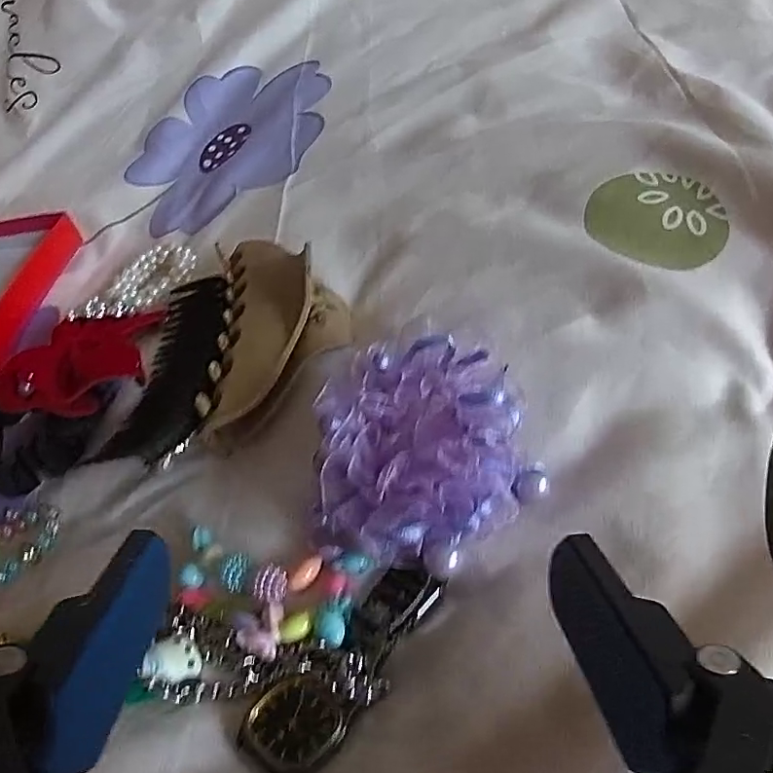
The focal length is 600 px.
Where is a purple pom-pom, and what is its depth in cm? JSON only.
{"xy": [423, 442], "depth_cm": 17.5}
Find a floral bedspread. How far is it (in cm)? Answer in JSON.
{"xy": [539, 101], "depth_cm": 31.5}
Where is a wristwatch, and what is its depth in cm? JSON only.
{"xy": [296, 724], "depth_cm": 15.7}
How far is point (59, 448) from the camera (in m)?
0.265
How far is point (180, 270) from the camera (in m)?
0.334
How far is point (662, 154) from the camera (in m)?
0.259
